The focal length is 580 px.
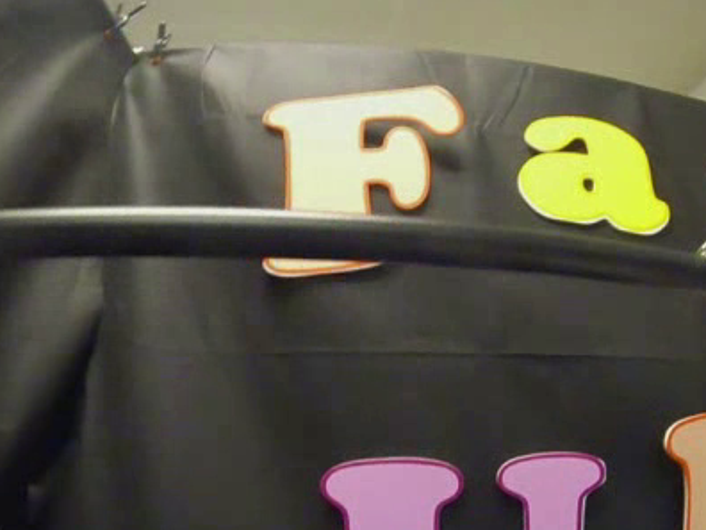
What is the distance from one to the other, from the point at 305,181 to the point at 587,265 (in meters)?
0.533

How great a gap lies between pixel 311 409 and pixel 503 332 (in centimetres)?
23.7

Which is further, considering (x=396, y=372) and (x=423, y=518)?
(x=396, y=372)

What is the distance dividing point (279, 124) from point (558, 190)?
37.7 centimetres

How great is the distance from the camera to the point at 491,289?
0.647 meters

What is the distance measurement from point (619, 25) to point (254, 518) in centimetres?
202.7

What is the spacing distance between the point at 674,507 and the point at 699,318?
0.924 ft

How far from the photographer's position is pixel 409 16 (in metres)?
1.740

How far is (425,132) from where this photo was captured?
29.35 inches

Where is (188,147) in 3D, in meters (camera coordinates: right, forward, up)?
(-0.217, 0.726, 0.184)

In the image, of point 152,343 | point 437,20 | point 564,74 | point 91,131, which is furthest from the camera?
point 437,20

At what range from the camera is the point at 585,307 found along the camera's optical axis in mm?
642

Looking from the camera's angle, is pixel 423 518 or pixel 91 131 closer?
pixel 423 518

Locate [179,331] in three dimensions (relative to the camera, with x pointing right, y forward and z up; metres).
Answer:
(-0.191, 0.602, -0.076)

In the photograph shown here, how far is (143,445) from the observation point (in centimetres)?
53.6

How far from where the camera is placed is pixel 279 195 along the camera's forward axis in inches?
27.25

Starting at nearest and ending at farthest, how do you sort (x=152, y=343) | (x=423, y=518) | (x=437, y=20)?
1. (x=423, y=518)
2. (x=152, y=343)
3. (x=437, y=20)

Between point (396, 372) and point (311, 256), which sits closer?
point (311, 256)

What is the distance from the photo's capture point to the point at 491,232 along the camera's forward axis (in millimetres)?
179

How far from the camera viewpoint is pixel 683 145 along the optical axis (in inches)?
31.81

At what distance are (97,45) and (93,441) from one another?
0.580 meters

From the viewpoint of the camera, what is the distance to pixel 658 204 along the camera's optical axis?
2.395ft

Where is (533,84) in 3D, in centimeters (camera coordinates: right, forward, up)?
(27.2, 82.7, 33.2)
